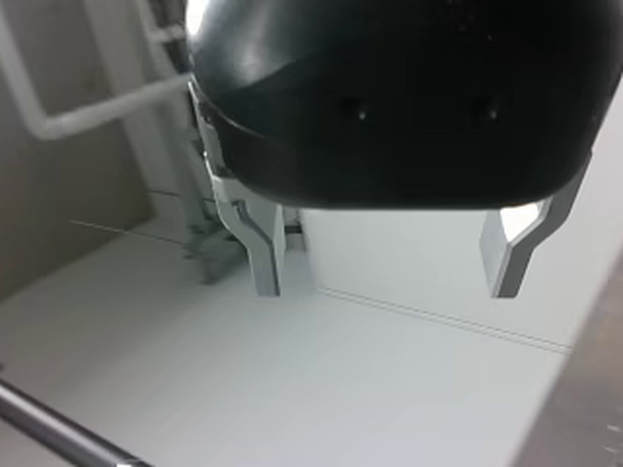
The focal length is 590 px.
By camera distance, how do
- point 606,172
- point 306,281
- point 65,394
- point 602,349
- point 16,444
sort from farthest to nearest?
point 306,281 → point 65,394 → point 16,444 → point 606,172 → point 602,349

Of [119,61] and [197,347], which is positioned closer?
[197,347]

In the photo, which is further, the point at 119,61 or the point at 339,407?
the point at 119,61

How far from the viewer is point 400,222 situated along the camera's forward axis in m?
1.561

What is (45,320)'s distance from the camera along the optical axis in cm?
209.0

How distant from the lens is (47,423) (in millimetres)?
521

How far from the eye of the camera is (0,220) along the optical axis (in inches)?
87.92

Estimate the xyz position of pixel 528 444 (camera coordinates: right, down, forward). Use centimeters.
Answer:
(14.2, 13.8, 37.8)

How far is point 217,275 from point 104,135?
85.9cm

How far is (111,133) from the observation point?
2.543 m

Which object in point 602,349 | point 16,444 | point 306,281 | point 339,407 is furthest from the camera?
point 306,281

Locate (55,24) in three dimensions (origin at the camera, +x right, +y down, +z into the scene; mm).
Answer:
(-893, -731, 2148)

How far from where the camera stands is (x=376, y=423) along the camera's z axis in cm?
135.7

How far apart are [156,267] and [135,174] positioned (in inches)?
22.35

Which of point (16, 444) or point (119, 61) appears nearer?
point (16, 444)

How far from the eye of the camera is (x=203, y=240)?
6.565ft

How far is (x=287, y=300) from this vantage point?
190.2cm

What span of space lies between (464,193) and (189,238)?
1984 mm

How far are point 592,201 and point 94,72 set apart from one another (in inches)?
72.21

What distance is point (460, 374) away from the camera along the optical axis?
4.761 ft

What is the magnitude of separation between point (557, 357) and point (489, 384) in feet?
0.683

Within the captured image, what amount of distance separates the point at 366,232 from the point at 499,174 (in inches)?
61.79

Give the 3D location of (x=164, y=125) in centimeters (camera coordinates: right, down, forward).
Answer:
(-45.4, -33.4, 187.3)
